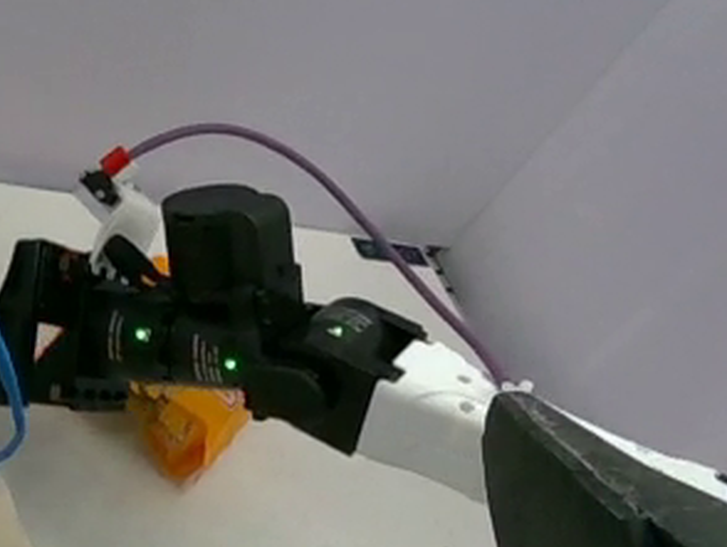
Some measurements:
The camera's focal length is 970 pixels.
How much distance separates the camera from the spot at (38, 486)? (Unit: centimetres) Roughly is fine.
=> Approximately 68 cm.
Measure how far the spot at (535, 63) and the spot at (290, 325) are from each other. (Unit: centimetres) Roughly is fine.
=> I get 59 cm.
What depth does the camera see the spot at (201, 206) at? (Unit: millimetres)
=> That's 536 mm.
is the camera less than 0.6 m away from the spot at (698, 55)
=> No.
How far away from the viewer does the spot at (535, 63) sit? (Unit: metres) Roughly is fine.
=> Somewhere near 1.05 m.
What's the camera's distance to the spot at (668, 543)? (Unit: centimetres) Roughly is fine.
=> The depth is 9 cm.
